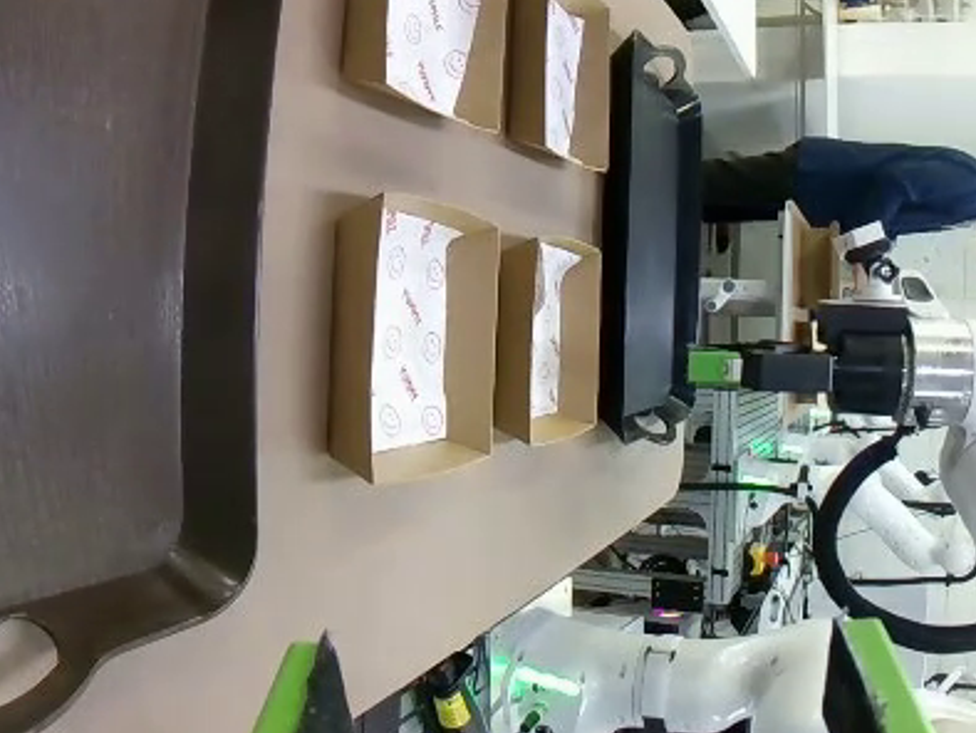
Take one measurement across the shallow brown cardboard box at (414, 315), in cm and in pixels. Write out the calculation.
True size ≈ 15.6 cm
Edge pixels: (408, 478), (419, 198)
Apparent size = √((419 - 408)² + (478 - 198)²) = 280 px
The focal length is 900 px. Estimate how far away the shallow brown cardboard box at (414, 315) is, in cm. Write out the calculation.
Distance from the camera = focal length × true size / apparent size = 900 × 15.6 / 280 = 50.1 cm
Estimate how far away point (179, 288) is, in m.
0.326
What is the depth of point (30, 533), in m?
0.254
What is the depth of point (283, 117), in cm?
38.5
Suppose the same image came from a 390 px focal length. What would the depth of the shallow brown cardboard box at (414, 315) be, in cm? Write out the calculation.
Distance from the camera = focal length × true size / apparent size = 390 × 15.6 / 280 = 21.7 cm
